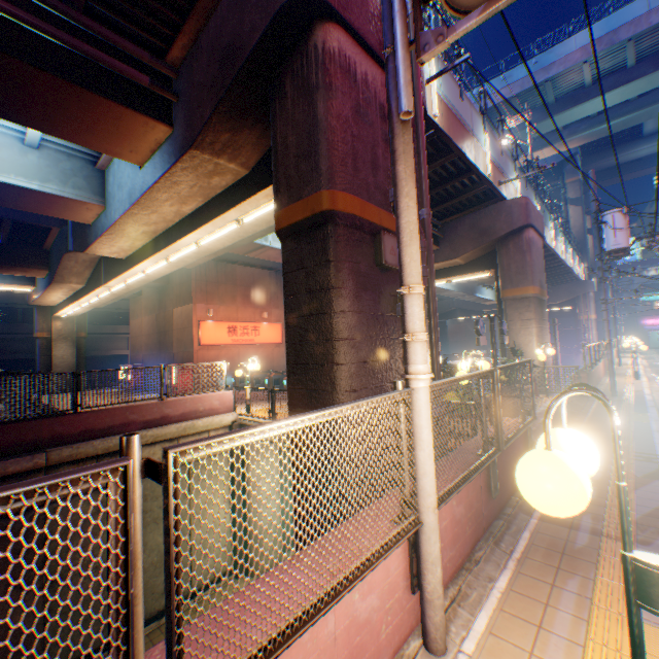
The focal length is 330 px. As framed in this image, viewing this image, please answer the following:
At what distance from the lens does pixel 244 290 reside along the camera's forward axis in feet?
78.5

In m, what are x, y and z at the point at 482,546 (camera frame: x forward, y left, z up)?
(4.20, -1.95, -2.76)

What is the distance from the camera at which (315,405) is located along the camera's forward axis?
5297 mm

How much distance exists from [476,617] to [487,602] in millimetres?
254

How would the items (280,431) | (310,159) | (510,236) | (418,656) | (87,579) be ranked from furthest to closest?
(510,236)
(87,579)
(310,159)
(418,656)
(280,431)

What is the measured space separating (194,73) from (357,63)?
11.7 ft

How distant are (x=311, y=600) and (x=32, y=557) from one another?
1137cm

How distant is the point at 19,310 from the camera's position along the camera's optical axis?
110 ft

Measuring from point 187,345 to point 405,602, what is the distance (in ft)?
69.1

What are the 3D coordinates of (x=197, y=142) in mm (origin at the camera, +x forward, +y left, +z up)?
(6828, 2742, 3873)

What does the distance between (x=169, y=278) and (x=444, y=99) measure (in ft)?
66.3

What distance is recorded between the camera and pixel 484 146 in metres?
13.5

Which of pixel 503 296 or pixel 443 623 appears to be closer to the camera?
pixel 443 623

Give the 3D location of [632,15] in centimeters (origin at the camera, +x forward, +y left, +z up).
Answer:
(2439, -2245, 2321)

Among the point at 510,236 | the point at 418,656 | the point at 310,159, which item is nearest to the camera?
the point at 418,656

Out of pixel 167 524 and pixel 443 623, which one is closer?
pixel 167 524

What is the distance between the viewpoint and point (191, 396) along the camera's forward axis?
12.5 meters

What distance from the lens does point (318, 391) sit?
525 cm

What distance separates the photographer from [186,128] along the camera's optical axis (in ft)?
23.1

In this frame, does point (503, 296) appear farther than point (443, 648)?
Yes

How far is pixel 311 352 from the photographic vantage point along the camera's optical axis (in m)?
5.37

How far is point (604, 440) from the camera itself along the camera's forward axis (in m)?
8.34

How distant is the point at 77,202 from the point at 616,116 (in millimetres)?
44423
